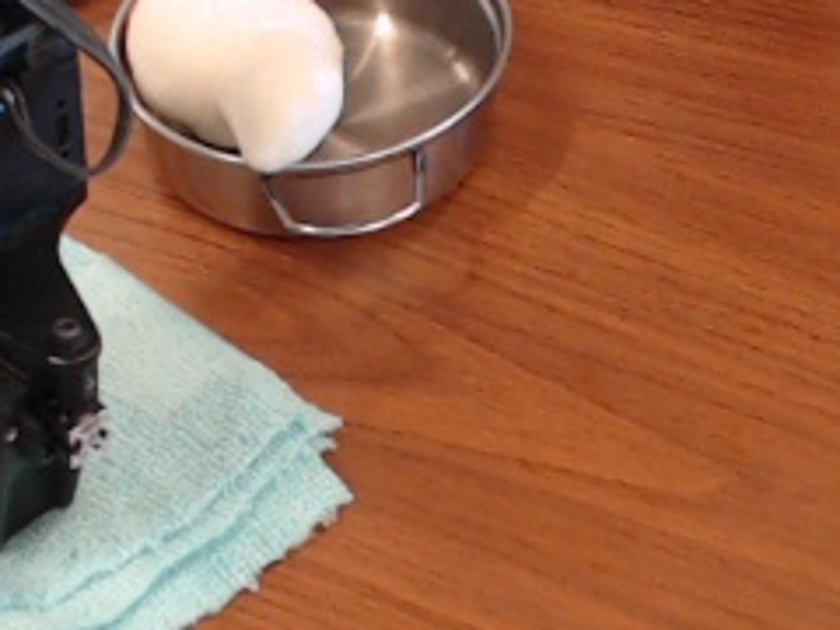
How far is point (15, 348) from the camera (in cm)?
41.1
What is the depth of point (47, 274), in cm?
41.2
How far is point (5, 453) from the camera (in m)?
0.413
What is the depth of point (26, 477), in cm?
43.7
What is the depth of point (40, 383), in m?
0.411
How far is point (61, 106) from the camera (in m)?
0.417
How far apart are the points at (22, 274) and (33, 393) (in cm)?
2.3
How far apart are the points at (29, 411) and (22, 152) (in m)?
0.051
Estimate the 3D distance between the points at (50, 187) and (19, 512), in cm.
6.8
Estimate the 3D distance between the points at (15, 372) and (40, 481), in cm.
4.1
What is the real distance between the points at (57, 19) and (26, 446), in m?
0.083
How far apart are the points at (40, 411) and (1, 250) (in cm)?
3.3
